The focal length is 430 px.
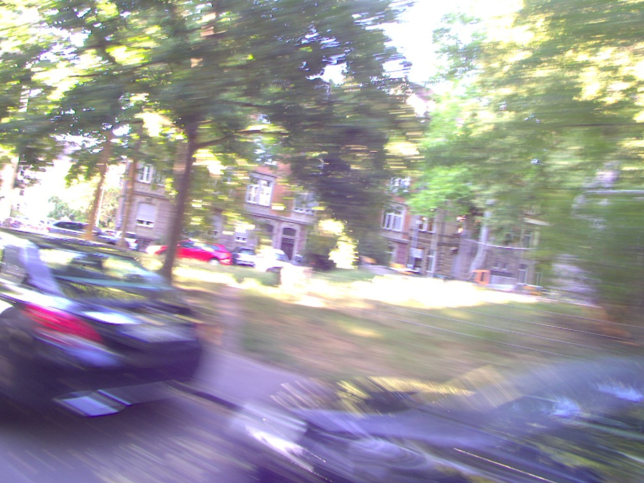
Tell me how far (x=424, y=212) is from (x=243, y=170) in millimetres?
15743

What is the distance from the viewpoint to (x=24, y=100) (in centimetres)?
975

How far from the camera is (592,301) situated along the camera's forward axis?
7585mm

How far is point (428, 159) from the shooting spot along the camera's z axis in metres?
5.80

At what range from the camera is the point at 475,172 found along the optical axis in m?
6.59

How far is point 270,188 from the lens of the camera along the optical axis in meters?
40.4

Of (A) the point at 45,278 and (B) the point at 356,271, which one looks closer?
(A) the point at 45,278

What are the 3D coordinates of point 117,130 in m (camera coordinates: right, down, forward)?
(-2.83, -1.48, 6.02)

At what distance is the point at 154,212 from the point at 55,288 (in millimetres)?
36385

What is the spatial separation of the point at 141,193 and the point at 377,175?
32.6m

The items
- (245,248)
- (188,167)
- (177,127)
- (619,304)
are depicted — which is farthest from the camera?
(245,248)

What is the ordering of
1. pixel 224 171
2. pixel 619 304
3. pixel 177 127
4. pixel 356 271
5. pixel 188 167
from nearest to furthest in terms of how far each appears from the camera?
pixel 177 127 → pixel 619 304 → pixel 188 167 → pixel 224 171 → pixel 356 271

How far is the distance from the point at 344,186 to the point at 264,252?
21.5 ft

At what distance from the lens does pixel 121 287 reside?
376 cm

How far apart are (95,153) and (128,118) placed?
14.2 meters

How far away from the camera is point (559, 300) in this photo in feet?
26.9

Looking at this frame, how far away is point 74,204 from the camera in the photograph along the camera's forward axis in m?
75.0

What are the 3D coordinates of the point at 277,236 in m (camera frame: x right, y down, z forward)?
(-4.16, -0.49, 40.45)

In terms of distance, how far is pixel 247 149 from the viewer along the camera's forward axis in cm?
596

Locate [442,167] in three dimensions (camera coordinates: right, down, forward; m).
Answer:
(1.64, -0.97, 5.98)

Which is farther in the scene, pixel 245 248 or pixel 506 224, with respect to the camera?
pixel 245 248

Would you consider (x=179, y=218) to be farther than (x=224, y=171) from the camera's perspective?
No

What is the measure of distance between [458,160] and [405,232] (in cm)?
3918
